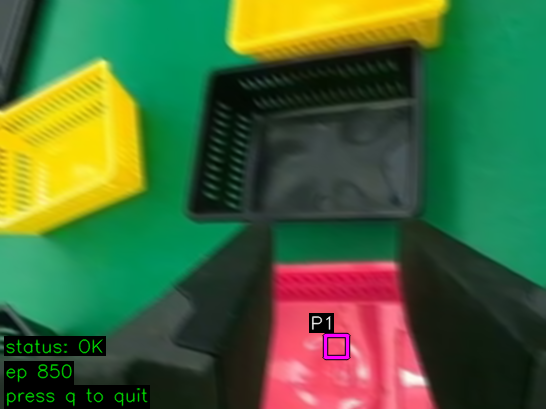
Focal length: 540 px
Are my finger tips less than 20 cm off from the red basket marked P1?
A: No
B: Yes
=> A
